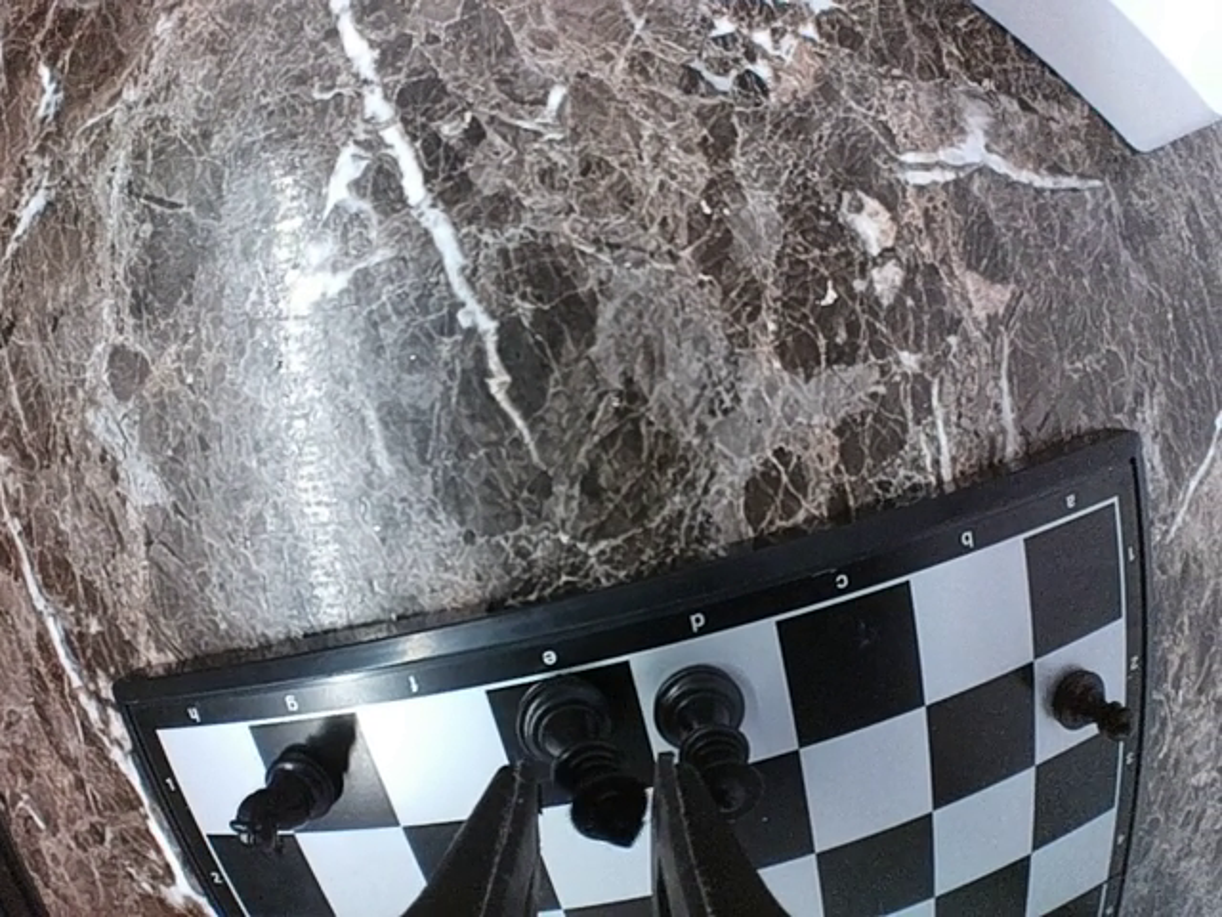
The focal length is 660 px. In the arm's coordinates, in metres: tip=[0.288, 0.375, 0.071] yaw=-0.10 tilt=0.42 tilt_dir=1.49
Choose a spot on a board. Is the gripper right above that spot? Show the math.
Board: at (480, 648)
Spot straight below the gripper: (595, 792)
Error right in the picture: about -0.024 m
Error up in the picture: about 0.012 m
Picture right, in the arm's axes = (cos(yaw), sin(yaw)) = (cos(-0.10), sin(-0.10)) = (0.995, -0.100)
Picture up, in the arm's axes = (-sin(yaw), cos(yaw)) = (0.100, 0.995)
Move = error right * picture right + error up * picture up = -0.024 * (0.995, -0.100) + 0.012 * (0.100, 0.995) = (-0.023, 0.014) m
Goal = tip + move = (0.288, 0.375) + (-0.023, 0.014) = (0.265, 0.389) m
Length of the move = sqrt((-0.023)^2 + 0.014^2) = 0.027 m
Lined up (within 0.02 m)? 0.027 >= 0.02, so no
